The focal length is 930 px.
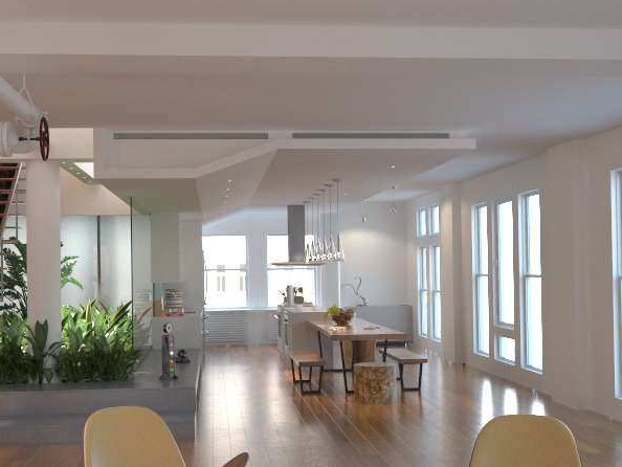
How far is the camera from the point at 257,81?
20.3ft

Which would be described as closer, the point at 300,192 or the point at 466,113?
the point at 466,113

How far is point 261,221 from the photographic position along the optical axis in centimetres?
1818

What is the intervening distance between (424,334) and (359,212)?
8.98ft

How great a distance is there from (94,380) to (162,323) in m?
3.90

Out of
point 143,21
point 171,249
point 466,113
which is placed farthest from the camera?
point 171,249

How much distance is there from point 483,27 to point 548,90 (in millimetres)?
1606

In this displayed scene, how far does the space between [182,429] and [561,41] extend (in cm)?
464

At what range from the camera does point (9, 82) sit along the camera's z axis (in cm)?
611

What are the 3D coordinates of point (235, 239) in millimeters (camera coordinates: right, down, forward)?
(-1492, 115, 18251)

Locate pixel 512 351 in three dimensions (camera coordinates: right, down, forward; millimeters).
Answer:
(2582, 1510, 11863)

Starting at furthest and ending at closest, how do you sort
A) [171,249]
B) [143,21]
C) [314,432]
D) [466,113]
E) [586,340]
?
1. [171,249]
2. [586,340]
3. [314,432]
4. [466,113]
5. [143,21]

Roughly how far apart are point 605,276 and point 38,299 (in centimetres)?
550

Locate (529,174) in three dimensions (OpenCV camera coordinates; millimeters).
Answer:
(2574, -696, 10969)

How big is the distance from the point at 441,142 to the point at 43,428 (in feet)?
14.1

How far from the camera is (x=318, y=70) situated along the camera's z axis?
18.1 ft

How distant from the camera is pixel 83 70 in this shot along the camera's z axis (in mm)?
5425

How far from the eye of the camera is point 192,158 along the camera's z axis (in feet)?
27.3

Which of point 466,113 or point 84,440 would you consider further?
point 466,113

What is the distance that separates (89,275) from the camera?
44.1 feet

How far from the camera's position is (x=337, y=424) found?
28.2ft

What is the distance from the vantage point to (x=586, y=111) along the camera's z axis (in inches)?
300
